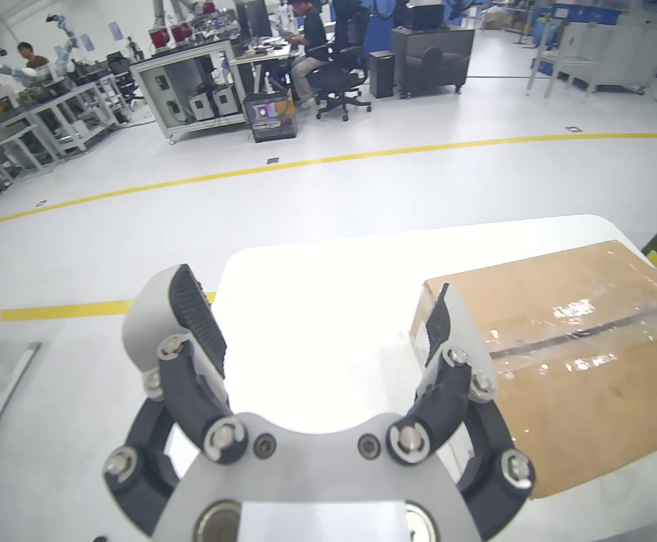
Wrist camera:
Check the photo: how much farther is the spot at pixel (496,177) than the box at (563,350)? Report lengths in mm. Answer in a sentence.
Depth difference is 1650 mm.
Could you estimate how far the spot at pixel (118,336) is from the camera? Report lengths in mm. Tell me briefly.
1303 mm from the camera.
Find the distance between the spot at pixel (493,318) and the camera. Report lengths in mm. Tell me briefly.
Roughly 290 mm from the viewpoint.
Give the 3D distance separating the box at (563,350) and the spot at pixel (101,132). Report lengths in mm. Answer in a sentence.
My estimate is 6013 mm.
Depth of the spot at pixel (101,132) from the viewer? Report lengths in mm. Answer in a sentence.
It's roughly 3932 mm from the lens.
